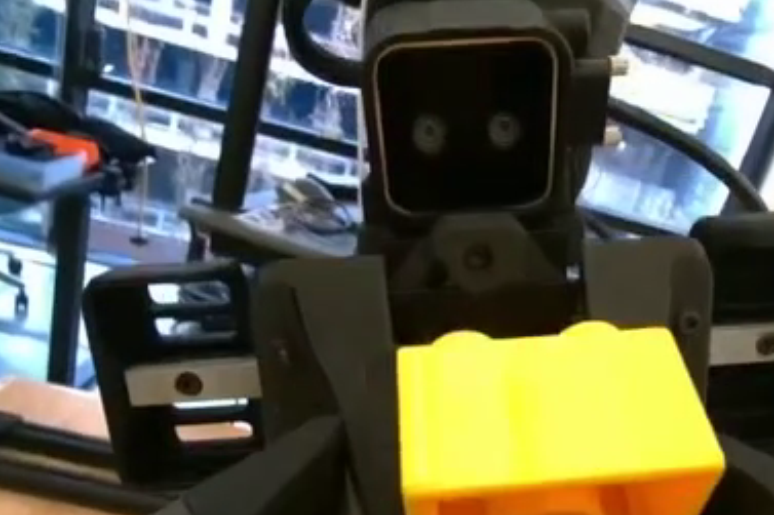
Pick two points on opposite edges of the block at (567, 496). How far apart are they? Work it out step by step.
Actual size ~ 3.4 cm
Endpoints: (405, 511), (718, 483)
Size in pixels = sqrt((718 - 405)**2 + (511 - 483)**2) = 314 px
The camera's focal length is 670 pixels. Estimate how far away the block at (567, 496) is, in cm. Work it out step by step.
Depth = focal length * actual size / size in pixels = 670 * 3.4 / 314 = 7.3 cm
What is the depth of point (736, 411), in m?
0.189
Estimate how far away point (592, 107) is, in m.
0.170
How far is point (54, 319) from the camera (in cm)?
205.1
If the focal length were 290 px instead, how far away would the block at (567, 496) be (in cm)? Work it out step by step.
Depth = focal length * actual size / size in pixels = 290 * 3.4 / 314 = 3.1 cm
